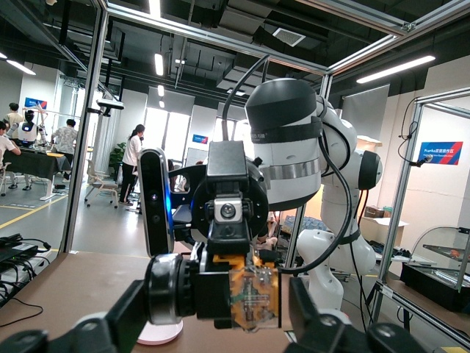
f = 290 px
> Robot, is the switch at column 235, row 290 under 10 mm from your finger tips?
no
